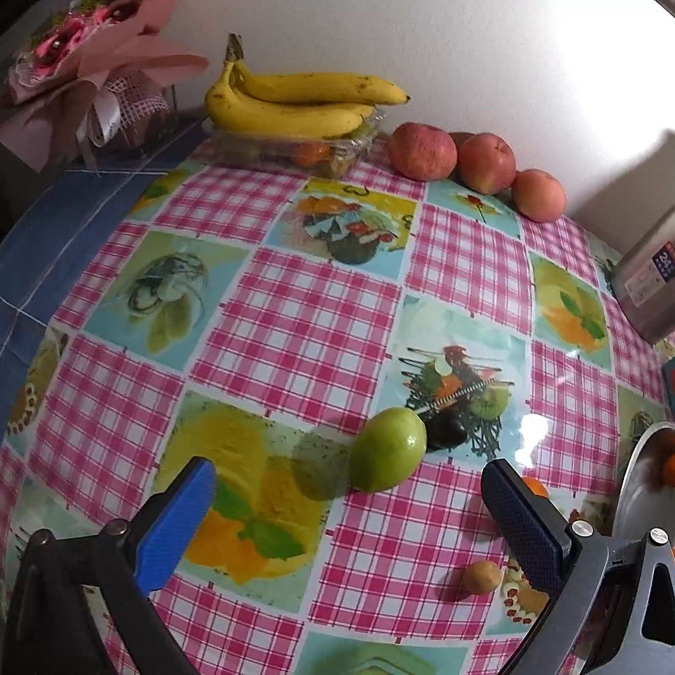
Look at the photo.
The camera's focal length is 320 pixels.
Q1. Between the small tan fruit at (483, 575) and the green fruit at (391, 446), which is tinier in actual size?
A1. the small tan fruit

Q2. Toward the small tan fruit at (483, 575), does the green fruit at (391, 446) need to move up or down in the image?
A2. down

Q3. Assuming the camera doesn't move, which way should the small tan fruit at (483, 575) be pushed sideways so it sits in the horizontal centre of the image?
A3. left

